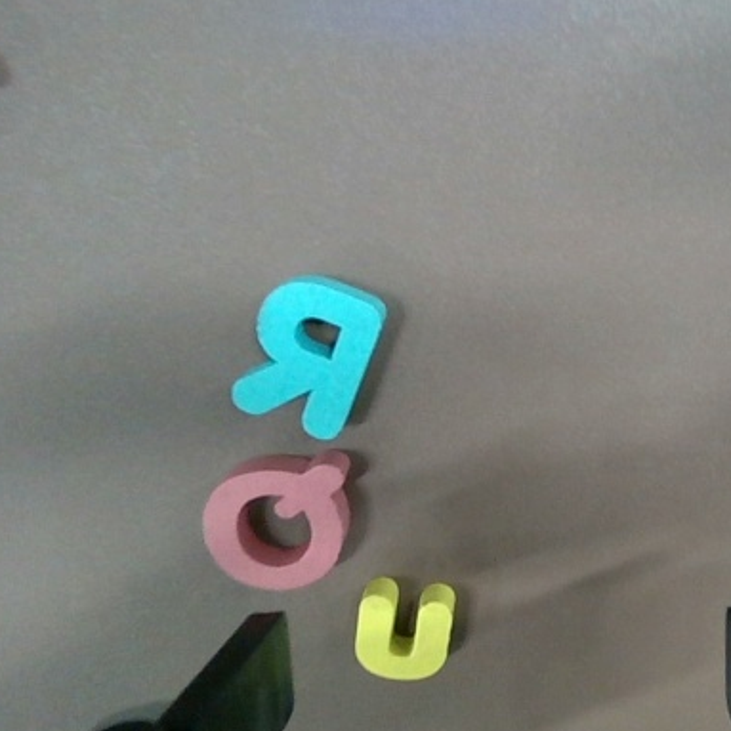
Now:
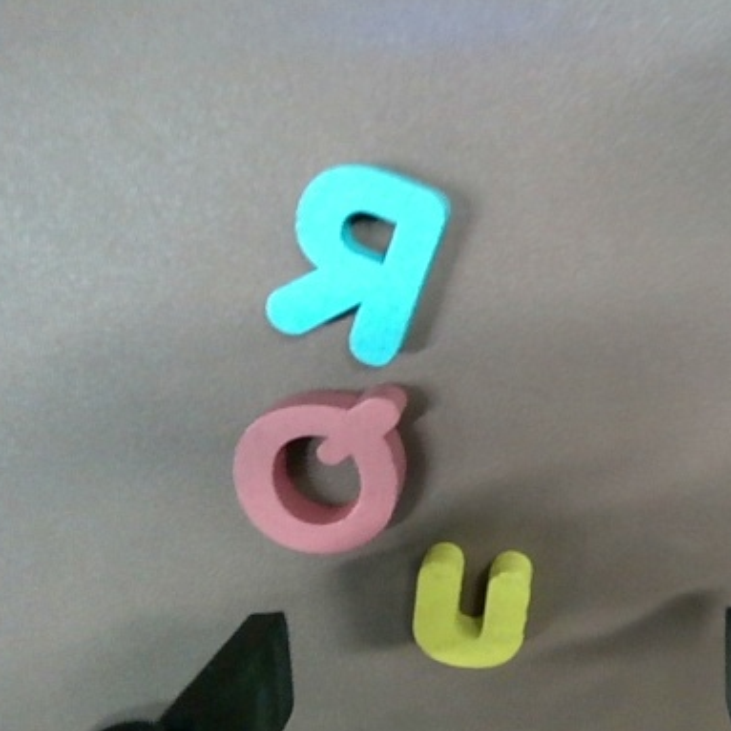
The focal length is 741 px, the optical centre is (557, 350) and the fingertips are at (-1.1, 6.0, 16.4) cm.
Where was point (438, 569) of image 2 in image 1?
[376, 601]
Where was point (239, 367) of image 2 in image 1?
[207, 438]
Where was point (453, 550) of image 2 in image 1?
[389, 584]
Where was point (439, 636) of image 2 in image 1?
[377, 654]
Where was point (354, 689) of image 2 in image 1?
[304, 697]
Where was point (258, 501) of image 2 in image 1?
[224, 547]
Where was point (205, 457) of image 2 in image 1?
[176, 510]
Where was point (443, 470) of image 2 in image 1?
[382, 517]
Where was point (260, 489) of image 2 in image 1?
[225, 538]
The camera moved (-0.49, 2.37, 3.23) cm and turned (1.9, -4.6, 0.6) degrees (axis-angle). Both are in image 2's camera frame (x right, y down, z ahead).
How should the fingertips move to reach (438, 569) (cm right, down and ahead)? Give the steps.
In image 1: (376, 601)
Lens distortion: small
Corrected for the turn = (376, 601) rotated by (-1.9, 4.6, -0.6) degrees = (439, 626)
Disparity in y = 626 - 569 = 57 px
Pixels from centre = 626 - 350 = 276 px
Depth = (focal length * move down - pixels from centre * move ahead) / disparity = (741 * 2.37 - 276 * 3.23) / 57 = (1756.17 - 891.48) / 57 = 864.69 / 57 = 15.2 cm
Right of the camera = (x - centre x) * depth / focal length = (438 - 557) * 15.2 / 741 = -2.4 cm
Down from the camera = (y - centre y) * depth / focal length = (569 - 350) * 15.2 / 741 = 4.5 cm
Offset = (right, down, depth) - fingertips = (-2.4, 4.5, 15.2) - (-1.1, 6.0, 16.4) = (-1.3, -1.5, -1.2) cm
Is that point where the fingertips would close? maybe
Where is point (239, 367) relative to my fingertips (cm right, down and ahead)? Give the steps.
In image 1: (207, 438)
Lens distortion: small
Corrected for the turn = (207, 438) rotated by (-1.9, 4.6, -0.6) degrees = (277, 463)
Disparity in y = 463 - 367 = 96 px
Pixels from centre = 463 - 350 = 113 px
Depth = (focal length * move down - pixels from centre * move ahead) / disparity = (741 * 2.37 - 113 * 3.23) / 96 = (1756.17 - 364.99) / 96 = 1391.18 / 96 = 14.5 cm
Right of the camera = (x - centre x) * depth / focal length = (239 - 557) * 14.5 / 741 = -6.2 cm
Down from the camera = (y - centre y) * depth / focal length = (367 - 350) * 14.5 / 741 = 0.3 cm
Offset = (right, down, depth) - fingertips = (-6.2, 0.3, 14.5) - (-1.1, 6.0, 16.4) = (-5.1, -5.7, -1.9) cm
Is that point where the fingertips would close? no
